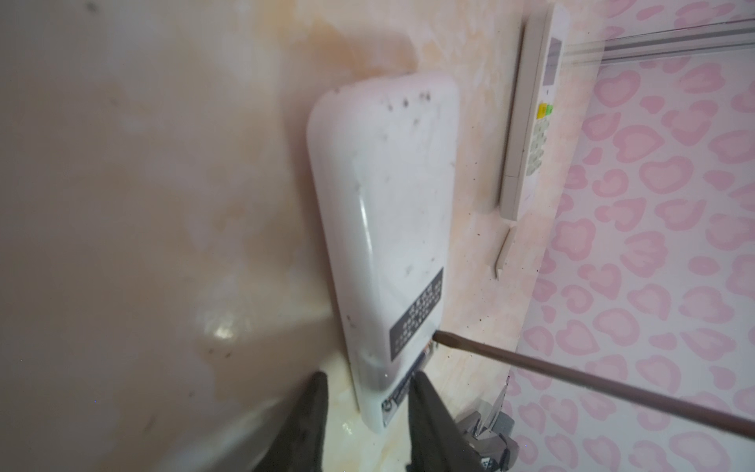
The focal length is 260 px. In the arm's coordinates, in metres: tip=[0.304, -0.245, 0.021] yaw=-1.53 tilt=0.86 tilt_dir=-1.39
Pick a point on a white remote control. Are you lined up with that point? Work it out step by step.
White remote control: pixel (392, 213)
Where the gripper would land if it went straight down: (363, 387)
Offset right in the image ≈ 0.002 m
Offset up in the image ≈ 0.061 m
Image right, in the arm's axes = (cos(yaw), sin(yaw)) = (cos(-1.53), sin(-1.53)) = (0.041, -0.999)
Image up, in the arm's axes = (-sin(yaw), cos(yaw)) = (0.999, 0.041)
Move = offset right × image right + offset up × image up = 0.002 × (0.041, -0.999) + 0.061 × (0.999, 0.041) = (0.061, 0.001) m
New position = tip + move = (0.304, -0.245) + (0.061, 0.001) = (0.365, -0.244) m
Distance to move = √(0.061² + 0.001²) = 0.061 m
Lined up (within 0.02 m)? 0.061 ≥ 0.02, so no
